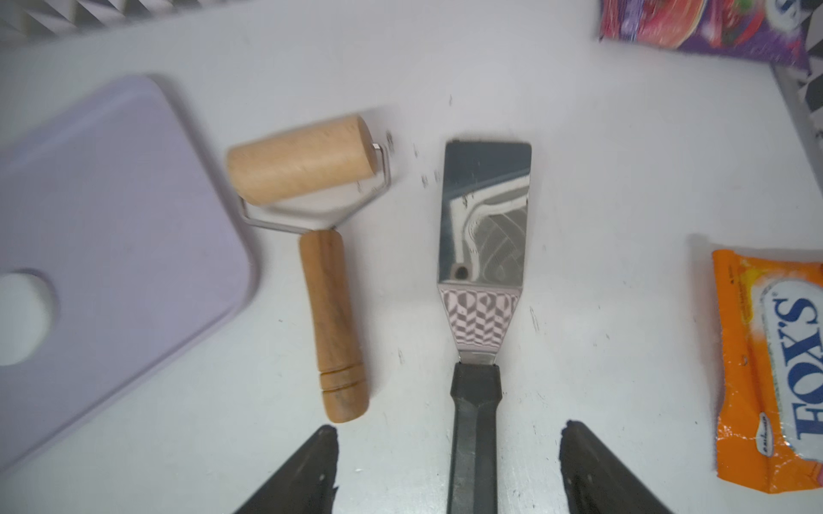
| the black-handled metal spatula near (485, 213) relative offset (hand frame) | Right by 0.037 m; up by 0.029 m; forward by 0.130 m. |
| forward reach from the gripper tips to the wooden roller near (330, 311) | 0.093 m. |
| the wooden roller near (330, 311) left-right relation to gripper | Left. |
